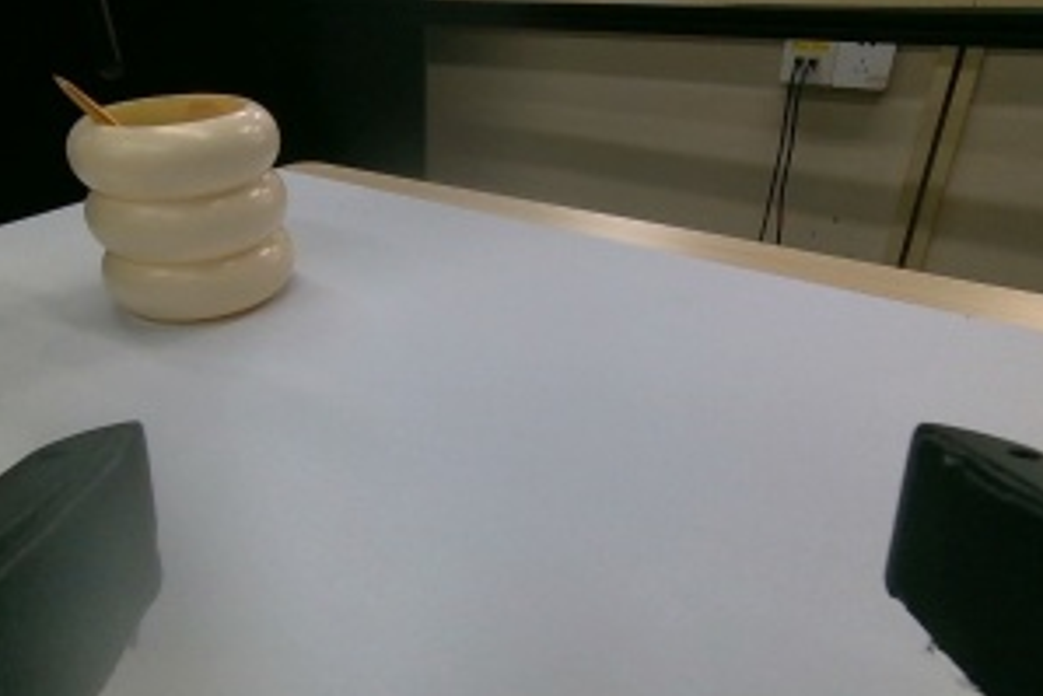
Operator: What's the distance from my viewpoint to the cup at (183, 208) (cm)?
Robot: About 36.4 centimeters.
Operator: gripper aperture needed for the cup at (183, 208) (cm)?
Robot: About 9.8 centimeters.
